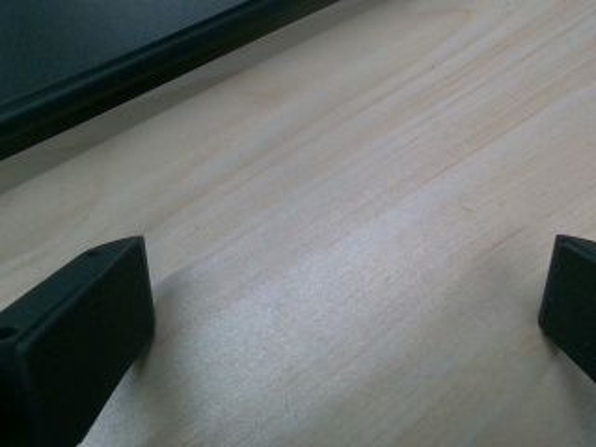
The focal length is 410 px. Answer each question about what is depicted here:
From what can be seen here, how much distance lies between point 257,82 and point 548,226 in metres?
0.102

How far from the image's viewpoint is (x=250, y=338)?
0.348 ft

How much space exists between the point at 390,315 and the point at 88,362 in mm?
71

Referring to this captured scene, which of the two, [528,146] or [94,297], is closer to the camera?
[94,297]

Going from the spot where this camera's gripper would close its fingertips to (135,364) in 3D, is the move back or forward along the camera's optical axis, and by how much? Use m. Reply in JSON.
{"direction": "back", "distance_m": 0.025}

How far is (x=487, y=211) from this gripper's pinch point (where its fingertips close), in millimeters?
45

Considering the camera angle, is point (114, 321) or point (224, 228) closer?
point (114, 321)

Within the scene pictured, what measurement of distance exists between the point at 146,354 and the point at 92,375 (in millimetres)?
16

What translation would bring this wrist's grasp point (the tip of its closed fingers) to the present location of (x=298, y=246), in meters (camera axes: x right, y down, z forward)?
(-0.012, -0.001, -0.002)

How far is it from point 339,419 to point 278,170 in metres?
0.070

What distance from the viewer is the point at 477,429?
0.096 meters

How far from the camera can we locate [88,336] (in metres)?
0.072

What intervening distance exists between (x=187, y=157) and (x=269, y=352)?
0.207 feet

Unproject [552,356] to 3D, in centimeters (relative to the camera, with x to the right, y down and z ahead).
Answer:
(6.3, 3.3, 9.9)

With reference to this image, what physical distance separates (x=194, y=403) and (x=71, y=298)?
0.044 meters

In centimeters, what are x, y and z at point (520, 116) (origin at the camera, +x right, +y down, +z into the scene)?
(7.4, -3.6, 13.2)

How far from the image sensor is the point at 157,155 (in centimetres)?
12.5

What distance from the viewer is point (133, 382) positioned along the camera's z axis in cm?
8.6

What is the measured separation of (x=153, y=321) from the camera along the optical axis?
0.294 feet

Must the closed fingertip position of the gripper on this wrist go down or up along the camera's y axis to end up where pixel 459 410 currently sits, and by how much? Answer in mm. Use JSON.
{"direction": "down", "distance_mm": 38}

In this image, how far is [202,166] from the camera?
12.3 centimetres

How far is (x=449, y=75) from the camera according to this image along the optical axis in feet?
0.457

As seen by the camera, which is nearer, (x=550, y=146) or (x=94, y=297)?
(x=94, y=297)

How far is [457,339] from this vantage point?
0.104 m

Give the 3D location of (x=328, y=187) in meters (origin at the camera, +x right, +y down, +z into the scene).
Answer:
(0.009, -0.011, 0.119)
